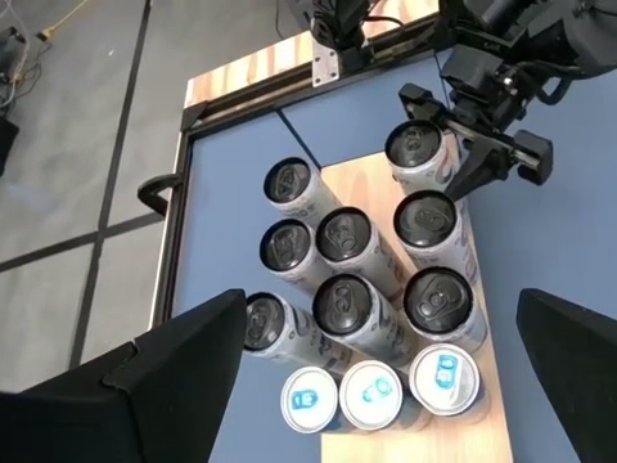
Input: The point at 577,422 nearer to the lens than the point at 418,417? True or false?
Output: True
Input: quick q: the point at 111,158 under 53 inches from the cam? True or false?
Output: False
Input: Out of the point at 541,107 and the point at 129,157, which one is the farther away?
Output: point at 129,157
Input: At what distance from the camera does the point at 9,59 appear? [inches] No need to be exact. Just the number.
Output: 144
